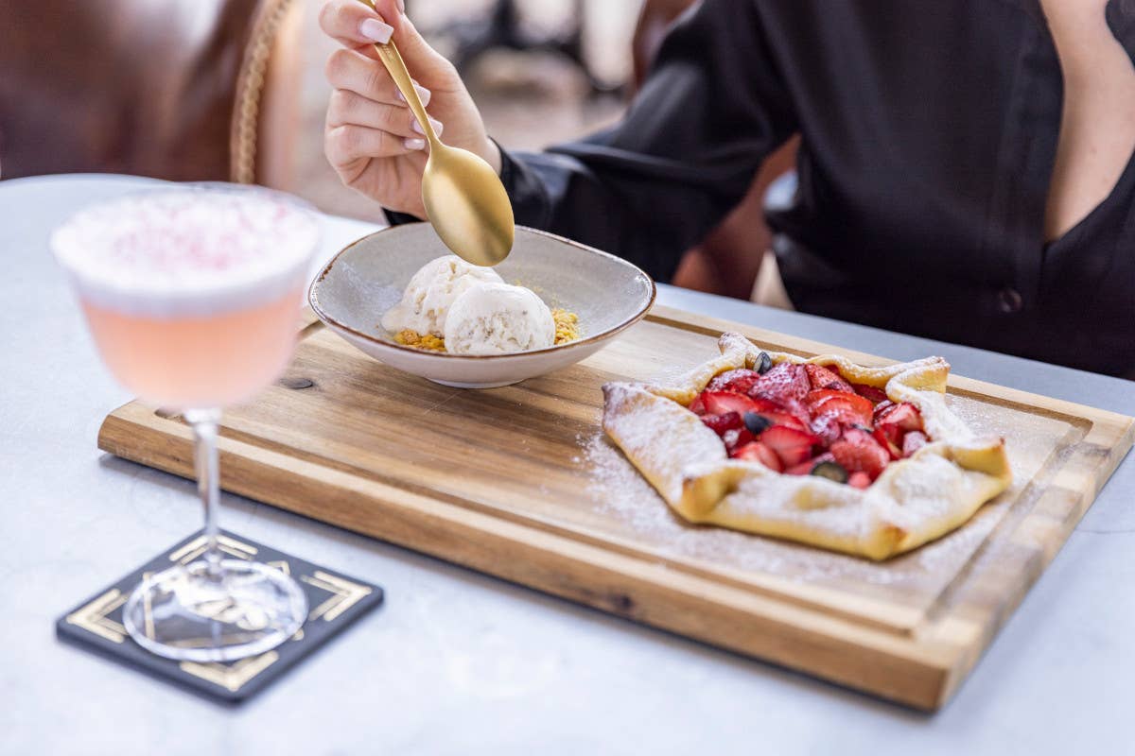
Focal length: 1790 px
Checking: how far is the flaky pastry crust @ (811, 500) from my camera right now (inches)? 28.5 inches
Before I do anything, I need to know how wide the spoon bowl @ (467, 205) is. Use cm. 4.1 centimetres
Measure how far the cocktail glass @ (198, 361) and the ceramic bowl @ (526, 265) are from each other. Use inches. 12.6 inches
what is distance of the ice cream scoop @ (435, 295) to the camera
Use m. 0.862 metres
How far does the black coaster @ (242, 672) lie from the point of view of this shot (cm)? 66.5 centimetres
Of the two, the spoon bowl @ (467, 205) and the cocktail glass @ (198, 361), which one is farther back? the spoon bowl
